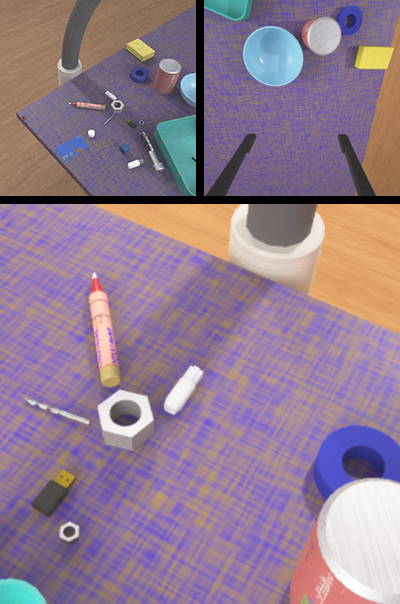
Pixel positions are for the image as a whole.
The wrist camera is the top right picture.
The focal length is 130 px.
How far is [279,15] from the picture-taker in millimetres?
337

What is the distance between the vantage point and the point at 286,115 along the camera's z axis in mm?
485

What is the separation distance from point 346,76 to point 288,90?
0.655 ft

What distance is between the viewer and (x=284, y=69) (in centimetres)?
39.3

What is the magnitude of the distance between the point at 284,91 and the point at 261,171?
42.8cm

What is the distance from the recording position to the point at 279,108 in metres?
0.467

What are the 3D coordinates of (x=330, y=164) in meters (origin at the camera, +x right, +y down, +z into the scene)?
(0.146, 0.335, 0.660)

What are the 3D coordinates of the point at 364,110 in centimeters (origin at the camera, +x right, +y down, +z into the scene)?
(25.2, 4.8, 52.0)

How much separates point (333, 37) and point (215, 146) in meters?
0.559

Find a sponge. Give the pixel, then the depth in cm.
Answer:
[373, 57], 38.4 cm

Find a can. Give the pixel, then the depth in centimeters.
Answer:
(322, 35), 26.9 centimeters

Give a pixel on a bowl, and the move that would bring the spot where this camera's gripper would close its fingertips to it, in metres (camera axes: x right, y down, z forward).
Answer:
[273, 56], offset (-0.077, -0.155, 0.254)

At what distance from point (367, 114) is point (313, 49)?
39.3 centimetres

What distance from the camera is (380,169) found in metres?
1.944

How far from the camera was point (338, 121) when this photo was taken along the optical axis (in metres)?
0.530

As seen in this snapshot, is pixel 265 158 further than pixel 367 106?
Yes

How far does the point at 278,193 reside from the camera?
72.1 centimetres

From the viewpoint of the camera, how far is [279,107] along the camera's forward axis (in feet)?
1.526
